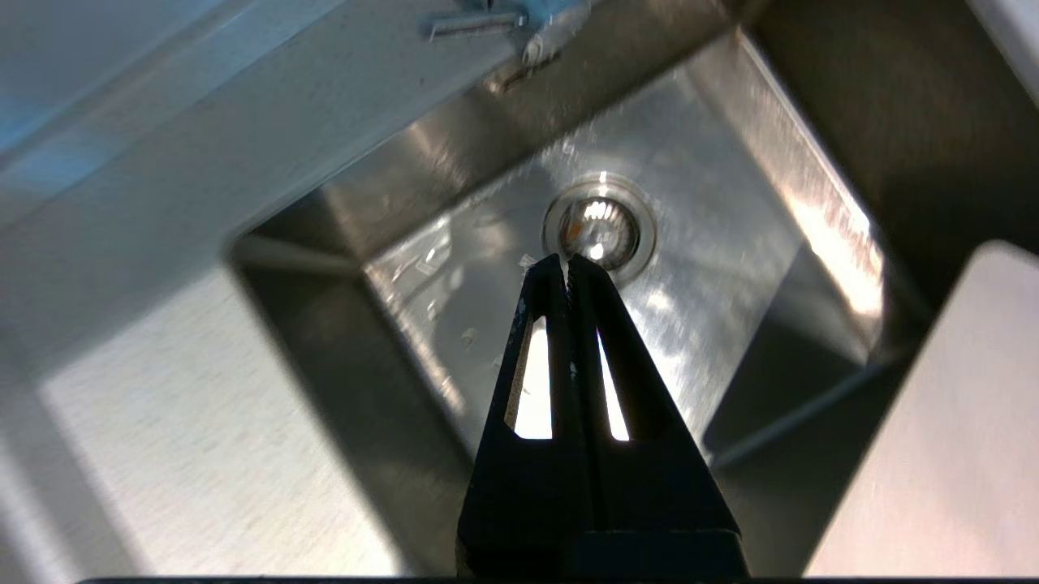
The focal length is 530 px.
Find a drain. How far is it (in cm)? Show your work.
Pixel: (601, 228)
Opposite edges: (553, 201), (654, 244)
Size in the image = √((654 − 553)² + (244 − 201)²) = 110 px
Real size ≈ 12.0 cm
Depth = focal length × real size / size in the image = 530 × 12.0 / 110 = 57.8 cm
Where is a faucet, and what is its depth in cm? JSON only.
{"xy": [549, 25], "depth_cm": 30.0}
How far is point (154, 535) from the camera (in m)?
0.37
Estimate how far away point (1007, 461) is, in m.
0.34
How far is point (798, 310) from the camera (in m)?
0.55
